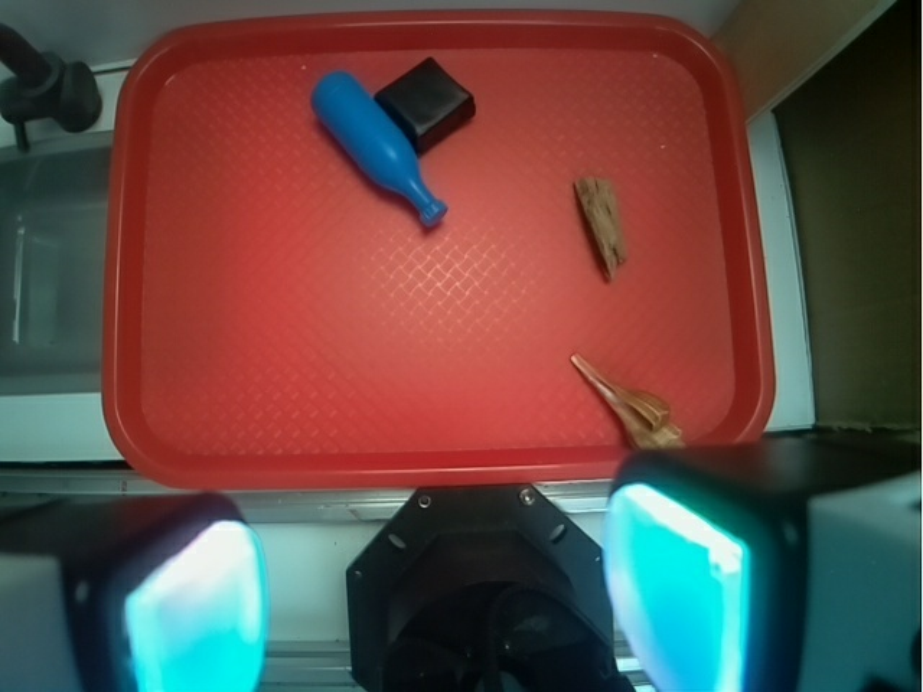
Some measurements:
<question>Now find how far the blue toy bottle at column 372, row 144 is from the red tray at column 290, row 375. Give it in centimetres. Round it.</question>
<answer>15 cm</answer>
<question>Could you tell me whether the black block at column 426, row 105 would fit into a gap 7.3 cm wide? (yes/no)</question>
<answer>Yes</answer>
